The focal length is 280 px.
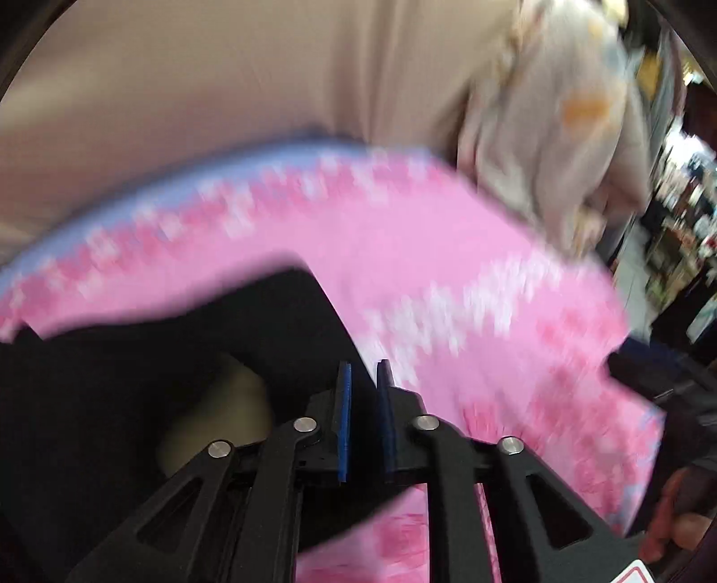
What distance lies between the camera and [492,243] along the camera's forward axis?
0.349 metres

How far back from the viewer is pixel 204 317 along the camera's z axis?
193 millimetres

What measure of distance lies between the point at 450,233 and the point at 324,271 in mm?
184

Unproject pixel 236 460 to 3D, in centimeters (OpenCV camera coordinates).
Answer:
(-3.5, 4.5, 6.3)

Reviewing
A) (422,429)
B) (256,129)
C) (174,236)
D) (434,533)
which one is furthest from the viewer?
(256,129)

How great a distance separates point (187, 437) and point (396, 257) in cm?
25.4

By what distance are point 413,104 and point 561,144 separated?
265mm

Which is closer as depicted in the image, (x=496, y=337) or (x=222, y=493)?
(x=222, y=493)

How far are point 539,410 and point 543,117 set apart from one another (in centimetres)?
40.2

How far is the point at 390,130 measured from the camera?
435mm

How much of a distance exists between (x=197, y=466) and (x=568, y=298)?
421 millimetres

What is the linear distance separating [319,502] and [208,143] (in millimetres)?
439

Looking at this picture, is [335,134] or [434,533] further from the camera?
[335,134]

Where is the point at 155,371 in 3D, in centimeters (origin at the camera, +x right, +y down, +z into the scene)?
(-14.7, 5.1, 15.5)

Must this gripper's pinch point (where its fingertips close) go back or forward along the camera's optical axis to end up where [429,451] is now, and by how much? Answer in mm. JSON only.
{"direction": "back", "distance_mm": 63}

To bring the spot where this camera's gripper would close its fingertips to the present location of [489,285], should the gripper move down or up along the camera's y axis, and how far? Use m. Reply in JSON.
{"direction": "up", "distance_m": 0.051}

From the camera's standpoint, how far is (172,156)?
0.296 meters

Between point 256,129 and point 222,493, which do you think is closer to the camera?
point 222,493

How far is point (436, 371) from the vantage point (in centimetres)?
20.4

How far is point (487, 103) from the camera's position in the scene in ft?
1.165

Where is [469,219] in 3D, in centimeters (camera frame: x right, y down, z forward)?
(16.5, -12.2, 38.5)

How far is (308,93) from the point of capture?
0.325 metres

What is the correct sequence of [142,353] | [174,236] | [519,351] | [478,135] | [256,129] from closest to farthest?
[142,353] < [519,351] < [174,236] < [256,129] < [478,135]

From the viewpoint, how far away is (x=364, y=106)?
15.18 inches

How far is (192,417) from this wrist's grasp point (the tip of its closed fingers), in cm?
11.6

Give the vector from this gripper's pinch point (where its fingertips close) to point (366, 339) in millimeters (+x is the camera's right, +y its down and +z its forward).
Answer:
(5, -4, 84)

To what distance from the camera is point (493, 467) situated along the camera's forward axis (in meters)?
0.061
